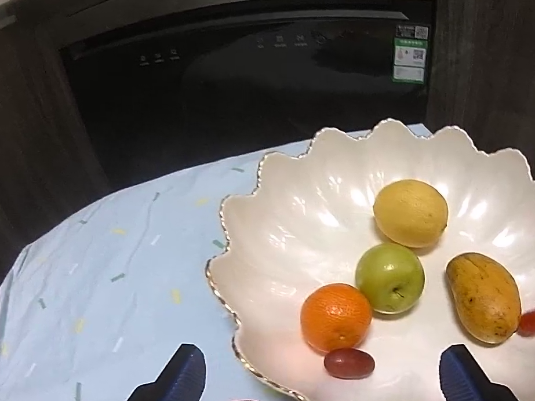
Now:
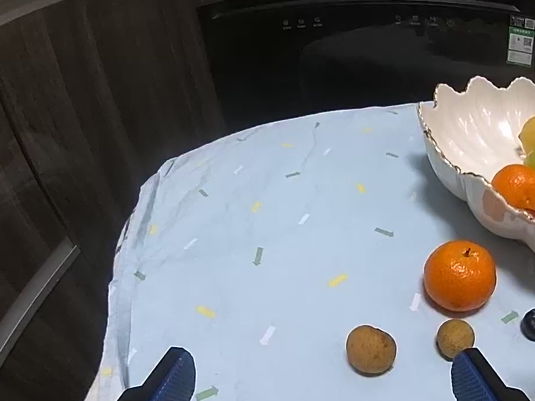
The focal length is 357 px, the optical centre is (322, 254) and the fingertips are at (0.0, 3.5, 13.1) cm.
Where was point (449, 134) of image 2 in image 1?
[277, 220]
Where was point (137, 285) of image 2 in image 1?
out of view
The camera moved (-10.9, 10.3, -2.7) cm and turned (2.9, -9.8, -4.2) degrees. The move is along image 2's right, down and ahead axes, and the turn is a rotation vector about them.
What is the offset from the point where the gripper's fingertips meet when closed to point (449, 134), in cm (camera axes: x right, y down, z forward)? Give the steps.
In image 1: (277, 220)
Lens distortion: too large to triangulate
Estimated depth: about 30.5 cm
Right of the camera: about 11.9 cm
Down from the camera: about -11.1 cm
Offset = (right, down, depth) - fingertips = (11.9, -11.1, 30.5) - (0.0, 3.5, 13.1) = (11.9, -14.6, 17.4) cm
Between the fingers? no
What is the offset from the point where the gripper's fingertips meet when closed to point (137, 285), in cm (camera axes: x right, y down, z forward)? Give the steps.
In image 1: out of view, so can't triangulate
Estimated depth: about 24.5 cm
Right of the camera: about -14.1 cm
Down from the camera: about 2.4 cm
Offset = (right, down, depth) - fingertips = (-14.1, 2.4, 24.5) - (0.0, 3.5, 13.1) = (-14.1, -1.1, 11.4) cm
Between the fingers? no
